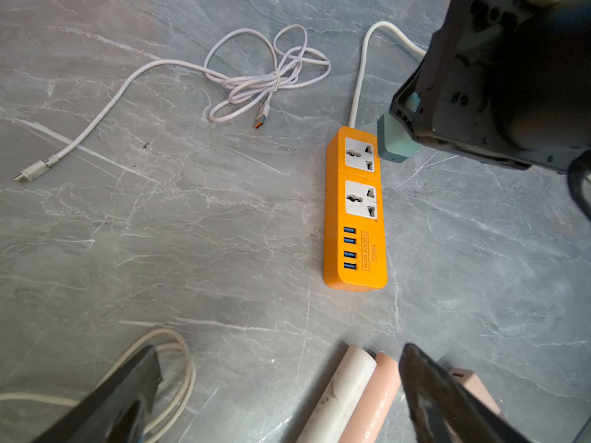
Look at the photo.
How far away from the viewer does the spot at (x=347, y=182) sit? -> 25.0 centimeters from the camera.
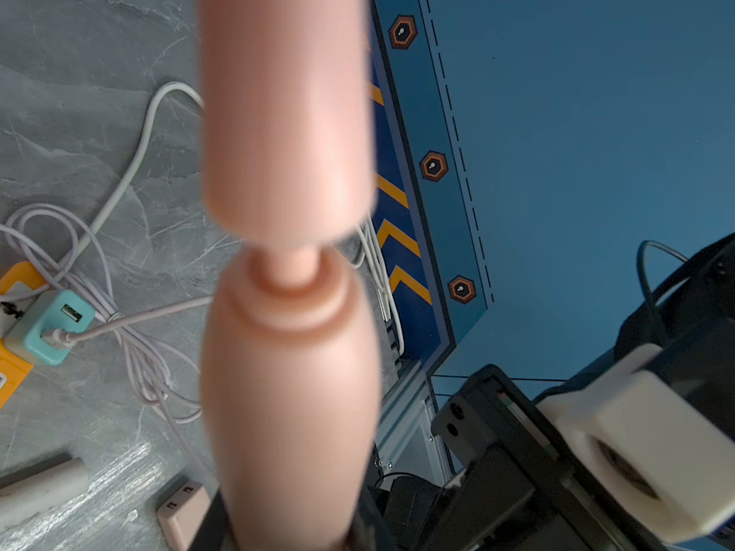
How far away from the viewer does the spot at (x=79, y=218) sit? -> 28.6 centimeters from the camera.
